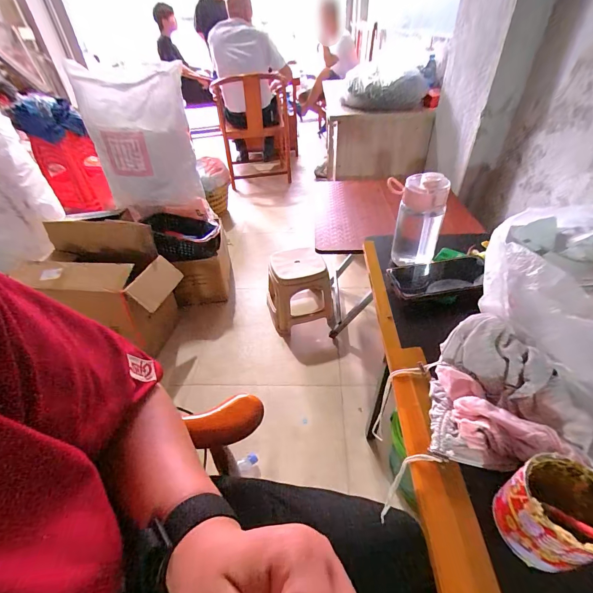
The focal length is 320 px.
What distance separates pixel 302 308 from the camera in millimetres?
1487

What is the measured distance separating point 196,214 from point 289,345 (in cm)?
84.0

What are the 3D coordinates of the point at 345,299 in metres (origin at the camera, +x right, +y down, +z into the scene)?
(0.261, 0.017, 1.652)

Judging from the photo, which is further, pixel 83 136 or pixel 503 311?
pixel 83 136

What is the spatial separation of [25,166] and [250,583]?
203.2 cm

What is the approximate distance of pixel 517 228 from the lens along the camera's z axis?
0.429 metres

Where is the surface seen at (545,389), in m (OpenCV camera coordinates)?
(0.243, 0.091, 0.306)

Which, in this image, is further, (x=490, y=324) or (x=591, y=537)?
(x=490, y=324)

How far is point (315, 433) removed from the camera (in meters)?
1.104

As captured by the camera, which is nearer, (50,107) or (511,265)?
(511,265)

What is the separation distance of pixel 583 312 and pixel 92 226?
5.023 feet

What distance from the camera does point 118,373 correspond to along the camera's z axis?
0.965 feet

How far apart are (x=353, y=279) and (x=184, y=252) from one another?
2.756 ft

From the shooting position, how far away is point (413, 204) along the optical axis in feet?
1.592

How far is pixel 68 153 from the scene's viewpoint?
208.5cm

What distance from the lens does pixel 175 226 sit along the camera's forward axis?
1.629 m

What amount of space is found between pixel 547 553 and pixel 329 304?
116.5 centimetres

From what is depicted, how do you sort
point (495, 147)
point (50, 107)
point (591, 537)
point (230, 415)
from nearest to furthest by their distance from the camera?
point (591, 537) < point (230, 415) < point (495, 147) < point (50, 107)

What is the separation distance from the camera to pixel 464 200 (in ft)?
4.423

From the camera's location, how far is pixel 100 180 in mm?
2229

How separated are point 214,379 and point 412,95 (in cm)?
182.7

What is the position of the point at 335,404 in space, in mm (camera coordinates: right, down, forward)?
(145, 396, 1155)

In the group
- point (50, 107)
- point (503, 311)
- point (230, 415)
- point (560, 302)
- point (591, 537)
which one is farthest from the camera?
point (50, 107)
